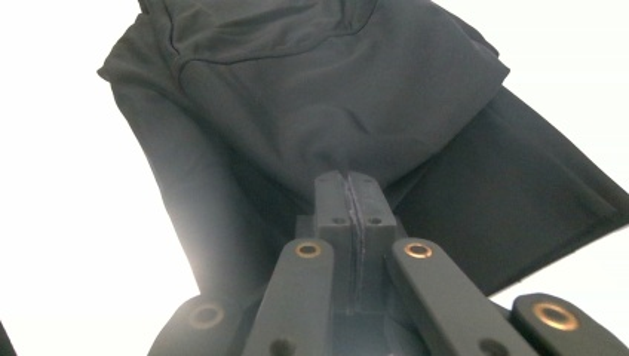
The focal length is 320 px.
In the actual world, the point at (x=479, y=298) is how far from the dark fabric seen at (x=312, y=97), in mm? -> About 129 mm
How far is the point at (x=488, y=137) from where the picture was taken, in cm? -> About 16.4 cm
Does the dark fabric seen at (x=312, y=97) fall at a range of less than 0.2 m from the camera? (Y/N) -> Y
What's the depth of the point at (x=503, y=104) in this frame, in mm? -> About 170 mm
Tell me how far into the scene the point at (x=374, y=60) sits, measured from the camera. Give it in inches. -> About 6.7 in
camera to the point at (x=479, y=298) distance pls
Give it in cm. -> About 5.6 cm
